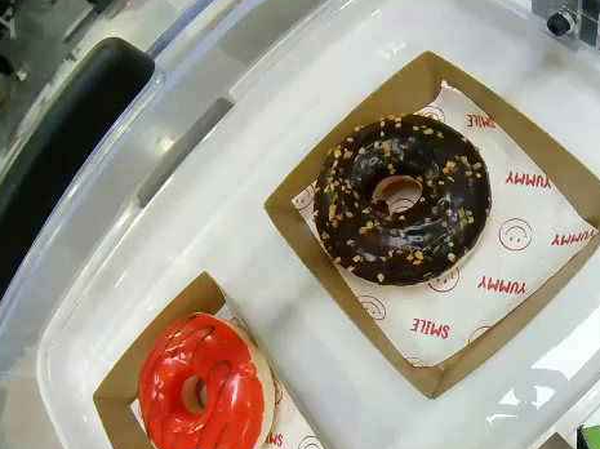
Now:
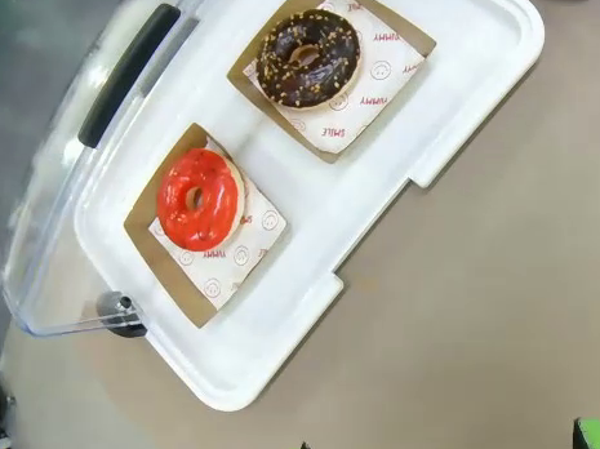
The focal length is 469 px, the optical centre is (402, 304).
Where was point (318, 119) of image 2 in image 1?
[407, 301]
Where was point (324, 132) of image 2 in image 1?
[415, 325]
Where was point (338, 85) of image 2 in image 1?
[453, 257]
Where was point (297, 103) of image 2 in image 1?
[380, 278]
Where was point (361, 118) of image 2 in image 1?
[480, 312]
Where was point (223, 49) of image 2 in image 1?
[265, 155]
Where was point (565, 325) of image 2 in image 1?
out of view
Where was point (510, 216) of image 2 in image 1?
out of view
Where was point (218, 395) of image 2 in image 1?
out of view
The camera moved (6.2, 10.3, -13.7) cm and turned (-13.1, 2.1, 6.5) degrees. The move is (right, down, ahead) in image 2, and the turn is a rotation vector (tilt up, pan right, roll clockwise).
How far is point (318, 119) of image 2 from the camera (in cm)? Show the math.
In image 1: (407, 301)
Lens distortion: too large to triangulate
Depth by eye: about 38.0 cm
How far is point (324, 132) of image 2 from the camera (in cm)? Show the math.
In image 1: (415, 325)
Lens distortion: too large to triangulate
Depth by eye: about 38.1 cm
